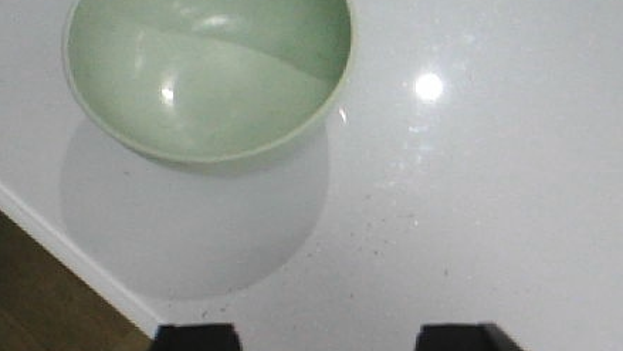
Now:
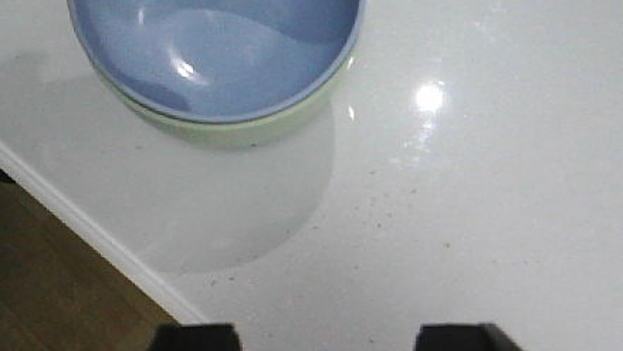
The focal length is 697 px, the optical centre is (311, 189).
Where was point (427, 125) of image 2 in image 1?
[424, 146]
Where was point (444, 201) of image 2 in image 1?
[442, 225]
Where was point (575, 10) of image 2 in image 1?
[574, 24]
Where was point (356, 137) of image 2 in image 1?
[351, 159]
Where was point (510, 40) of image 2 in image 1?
[508, 56]
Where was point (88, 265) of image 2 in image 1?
hidden
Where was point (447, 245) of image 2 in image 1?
[445, 272]
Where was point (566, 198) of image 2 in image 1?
[566, 221]
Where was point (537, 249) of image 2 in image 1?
[536, 275]
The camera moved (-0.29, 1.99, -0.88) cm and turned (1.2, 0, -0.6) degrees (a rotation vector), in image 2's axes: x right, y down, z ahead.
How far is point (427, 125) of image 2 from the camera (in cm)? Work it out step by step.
In image 1: (424, 146)
Lens distortion: small
Corrected for the turn = (424, 146) rotated by (-1.2, 0, 0.6) degrees = (424, 162)
Disparity in y = 162 − 125 = 37 px
Pixels from centre = 162 − 189 = -27 px
Depth = (focal length × move down − pixels from centre × move ahead) / disparity = (697 × 1.99 − (-27) × (-0.88)) / 37 = (1387.03 − 23.76) / 37 = 1363.27 / 37 = 36.8 cm
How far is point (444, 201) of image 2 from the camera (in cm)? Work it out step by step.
In image 1: (442, 225)
Lens distortion: small
Corrected for the turn = (442, 225) rotated by (-1.2, 0, 0.6) degrees = (442, 241)
Disparity in y = 241 − 201 = 40 px
Pixels from centre = 241 − 189 = 52 px
Depth = (focal length × move down − pixels from centre × move ahead) / disparity = (697 × 1.99 − 52 × (-0.88)) / 40 = (1387.03 − (-45.76)) / 40 = 1432.79 / 40 = 35.8 cm
